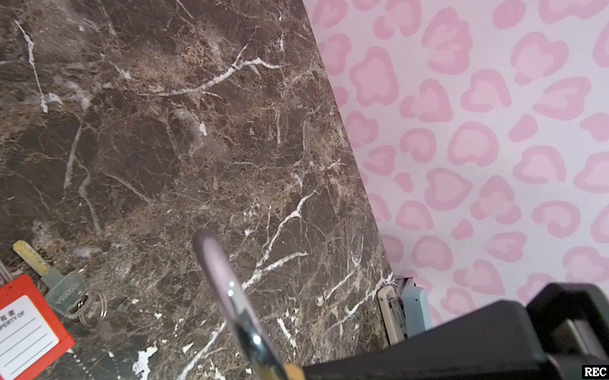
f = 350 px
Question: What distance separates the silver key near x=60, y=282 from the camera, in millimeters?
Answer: 200 millimetres

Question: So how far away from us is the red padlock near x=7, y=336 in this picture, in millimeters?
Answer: 162 millimetres

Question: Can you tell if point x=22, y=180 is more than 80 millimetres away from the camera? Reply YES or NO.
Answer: YES

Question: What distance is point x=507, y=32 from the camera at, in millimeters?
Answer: 518 millimetres

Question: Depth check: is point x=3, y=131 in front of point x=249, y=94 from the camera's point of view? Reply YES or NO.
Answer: YES

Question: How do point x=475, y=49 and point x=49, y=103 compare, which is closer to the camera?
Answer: Point x=49, y=103

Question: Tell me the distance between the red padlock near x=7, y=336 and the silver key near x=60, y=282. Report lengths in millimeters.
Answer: 41 millimetres

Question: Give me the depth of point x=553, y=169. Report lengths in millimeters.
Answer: 540 millimetres

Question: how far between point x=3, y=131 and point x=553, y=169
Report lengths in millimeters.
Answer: 638 millimetres

